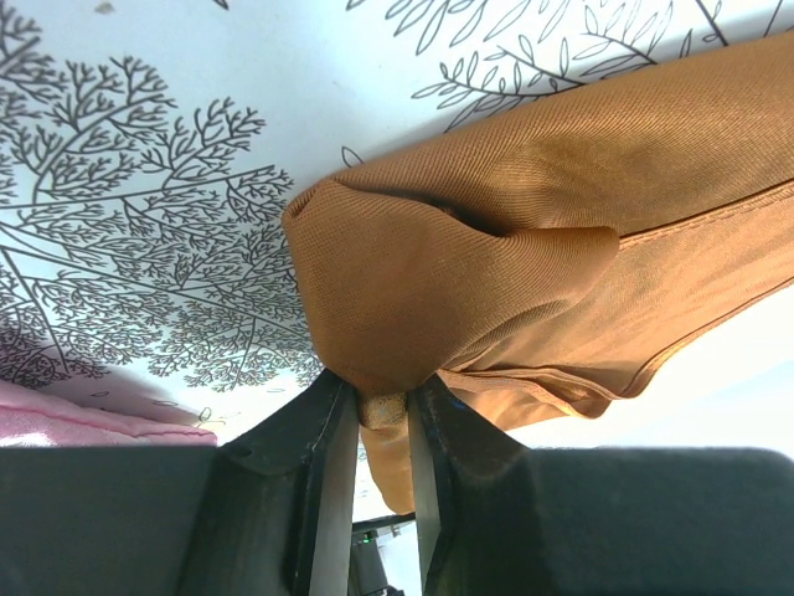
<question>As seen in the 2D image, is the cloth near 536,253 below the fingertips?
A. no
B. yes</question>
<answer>A</answer>
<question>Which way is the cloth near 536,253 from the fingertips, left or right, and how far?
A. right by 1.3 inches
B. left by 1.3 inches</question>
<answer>A</answer>
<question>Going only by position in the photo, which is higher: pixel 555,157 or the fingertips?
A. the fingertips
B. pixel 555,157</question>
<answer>B</answer>
